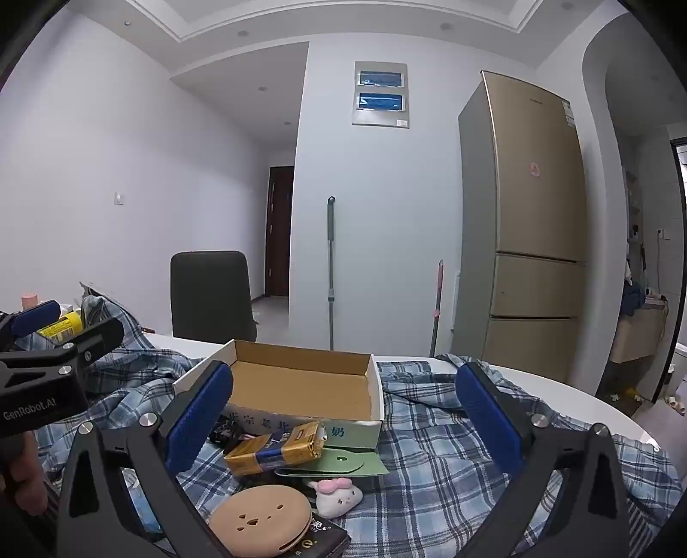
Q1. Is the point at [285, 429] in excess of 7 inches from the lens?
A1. Yes.

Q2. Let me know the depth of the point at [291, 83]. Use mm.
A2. 1893

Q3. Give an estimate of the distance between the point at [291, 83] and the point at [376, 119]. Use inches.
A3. 51.3

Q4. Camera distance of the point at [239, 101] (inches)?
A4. 83.5

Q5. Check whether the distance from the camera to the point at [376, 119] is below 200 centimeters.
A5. Yes.

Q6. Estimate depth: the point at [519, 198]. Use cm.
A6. 81.3

